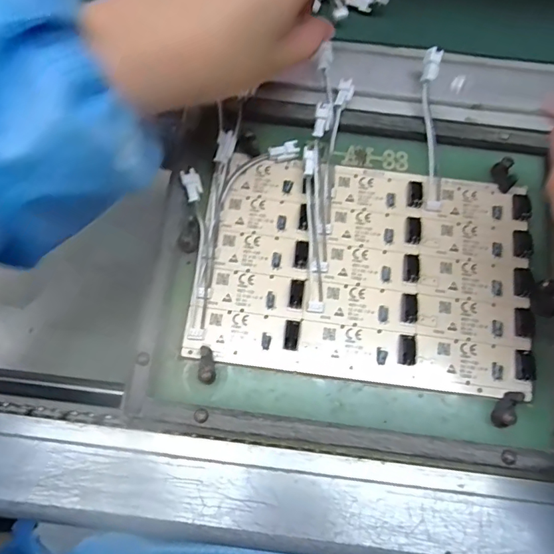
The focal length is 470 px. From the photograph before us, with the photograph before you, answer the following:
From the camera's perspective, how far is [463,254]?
0.280 m

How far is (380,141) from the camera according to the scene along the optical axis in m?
0.302

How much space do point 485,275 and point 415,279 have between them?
4.3 cm

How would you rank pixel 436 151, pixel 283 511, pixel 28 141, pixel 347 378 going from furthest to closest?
pixel 436 151 > pixel 347 378 > pixel 283 511 > pixel 28 141

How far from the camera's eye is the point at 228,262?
0.906 feet

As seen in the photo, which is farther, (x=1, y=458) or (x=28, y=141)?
(x=1, y=458)

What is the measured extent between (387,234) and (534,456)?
14.1 cm

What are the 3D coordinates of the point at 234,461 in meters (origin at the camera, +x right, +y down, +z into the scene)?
(-0.022, 0.096, 0.241)

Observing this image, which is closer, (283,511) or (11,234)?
(11,234)

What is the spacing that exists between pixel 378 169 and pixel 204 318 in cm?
14.4

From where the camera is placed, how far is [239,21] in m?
0.200

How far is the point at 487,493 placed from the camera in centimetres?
23.8

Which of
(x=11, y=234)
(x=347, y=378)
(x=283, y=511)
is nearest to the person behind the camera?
(x=11, y=234)

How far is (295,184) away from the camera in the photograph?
290 millimetres

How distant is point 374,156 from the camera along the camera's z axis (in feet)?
0.983

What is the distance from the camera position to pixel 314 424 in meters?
0.244

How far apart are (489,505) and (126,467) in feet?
0.608

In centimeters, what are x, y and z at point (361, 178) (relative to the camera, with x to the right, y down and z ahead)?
(5.3, -6.2, 29.4)

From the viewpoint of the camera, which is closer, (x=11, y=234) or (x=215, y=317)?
(x=11, y=234)

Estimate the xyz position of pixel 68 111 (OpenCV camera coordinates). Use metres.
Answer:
(-0.073, -0.058, 0.163)

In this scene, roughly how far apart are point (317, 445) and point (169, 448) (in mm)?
78

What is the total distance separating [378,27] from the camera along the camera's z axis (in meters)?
0.324

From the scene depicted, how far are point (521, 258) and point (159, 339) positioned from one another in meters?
0.218
